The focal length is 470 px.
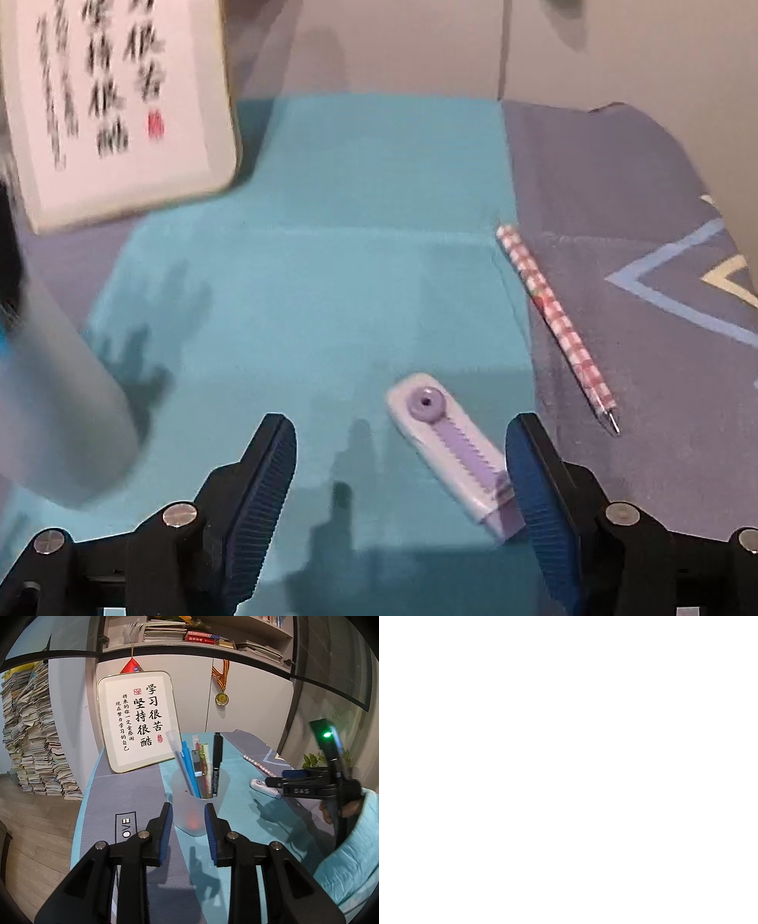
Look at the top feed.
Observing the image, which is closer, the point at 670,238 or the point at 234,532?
the point at 234,532

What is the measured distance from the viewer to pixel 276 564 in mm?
163

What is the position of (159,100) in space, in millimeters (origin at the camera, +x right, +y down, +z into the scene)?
(-152, -140, 277)

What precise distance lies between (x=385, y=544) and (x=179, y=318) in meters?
0.162

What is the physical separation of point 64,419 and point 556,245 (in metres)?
0.261

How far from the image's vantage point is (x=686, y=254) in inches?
9.69

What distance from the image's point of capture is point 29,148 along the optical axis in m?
0.275

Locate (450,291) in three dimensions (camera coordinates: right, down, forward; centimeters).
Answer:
(3.7, -0.9, 24.3)

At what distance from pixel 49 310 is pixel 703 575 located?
20.5 cm

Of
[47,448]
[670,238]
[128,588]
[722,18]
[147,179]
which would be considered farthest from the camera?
[722,18]

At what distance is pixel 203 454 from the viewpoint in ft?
0.637

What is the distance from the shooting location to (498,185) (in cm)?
29.8

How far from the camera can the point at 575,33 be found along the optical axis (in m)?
0.439

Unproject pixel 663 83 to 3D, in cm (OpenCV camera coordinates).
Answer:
(34.0, -27.0, 44.4)

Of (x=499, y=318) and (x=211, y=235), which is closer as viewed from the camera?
(x=499, y=318)

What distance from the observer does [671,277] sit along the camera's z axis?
0.236 m

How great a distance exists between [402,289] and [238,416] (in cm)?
10.6

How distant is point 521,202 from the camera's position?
286 millimetres

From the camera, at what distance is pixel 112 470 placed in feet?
0.582

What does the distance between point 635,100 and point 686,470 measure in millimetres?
483

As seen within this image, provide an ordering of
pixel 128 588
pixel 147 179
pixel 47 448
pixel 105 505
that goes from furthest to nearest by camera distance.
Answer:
1. pixel 147 179
2. pixel 105 505
3. pixel 47 448
4. pixel 128 588

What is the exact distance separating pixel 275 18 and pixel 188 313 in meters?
0.456

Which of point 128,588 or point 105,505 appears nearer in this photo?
point 128,588
